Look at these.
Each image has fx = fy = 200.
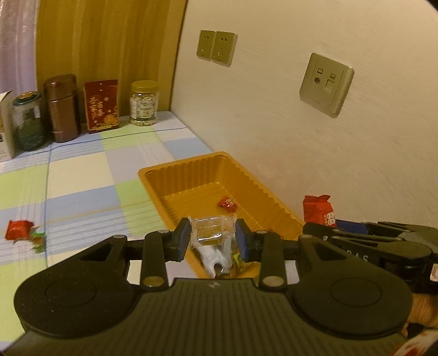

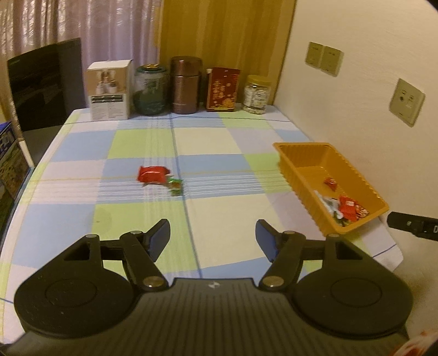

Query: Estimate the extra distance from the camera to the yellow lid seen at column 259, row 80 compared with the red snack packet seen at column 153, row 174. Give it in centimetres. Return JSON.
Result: {"estimate_cm": 28.5}
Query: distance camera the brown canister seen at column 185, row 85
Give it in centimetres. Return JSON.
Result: {"estimate_cm": 62.7}
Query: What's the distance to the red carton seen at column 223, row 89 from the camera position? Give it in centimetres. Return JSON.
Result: {"estimate_cm": 67.2}
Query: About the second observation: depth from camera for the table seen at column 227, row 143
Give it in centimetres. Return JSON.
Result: {"estimate_cm": 57.5}
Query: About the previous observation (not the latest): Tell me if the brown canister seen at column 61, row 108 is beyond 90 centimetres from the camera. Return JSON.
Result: {"estimate": false}
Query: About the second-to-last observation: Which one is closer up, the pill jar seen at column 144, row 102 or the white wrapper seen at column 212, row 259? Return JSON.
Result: {"estimate": "white wrapper"}
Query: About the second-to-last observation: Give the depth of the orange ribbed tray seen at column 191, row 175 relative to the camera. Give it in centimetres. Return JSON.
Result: {"estimate_cm": 43.8}
